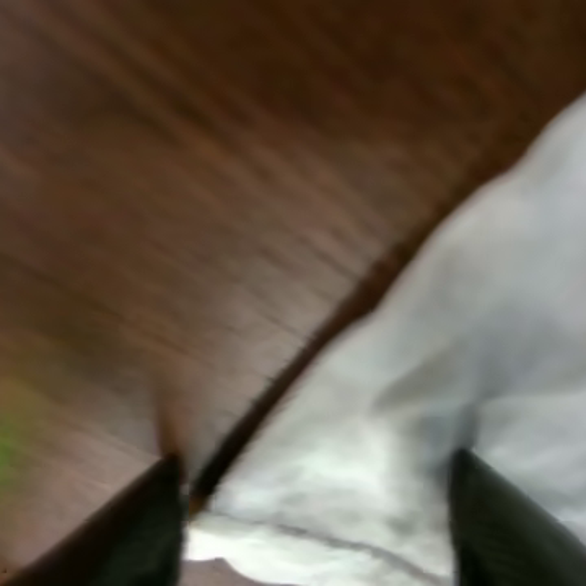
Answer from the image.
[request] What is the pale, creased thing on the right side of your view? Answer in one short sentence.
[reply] It looks like a piece of white or light grey cloth.
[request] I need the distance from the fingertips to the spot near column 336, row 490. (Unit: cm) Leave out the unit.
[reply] 0.6
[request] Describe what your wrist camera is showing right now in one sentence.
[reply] A blurry close-up shows a crumpled whitish fabric lying on a dark brown wood-grain surface, with two dark gripper tips at the bottom and a patch of green at the left edge.
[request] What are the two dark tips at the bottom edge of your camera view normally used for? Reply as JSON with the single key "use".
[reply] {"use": "gripping and holding objects"}
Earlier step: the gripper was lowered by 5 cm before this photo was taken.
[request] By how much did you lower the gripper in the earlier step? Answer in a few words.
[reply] By 5 cm.
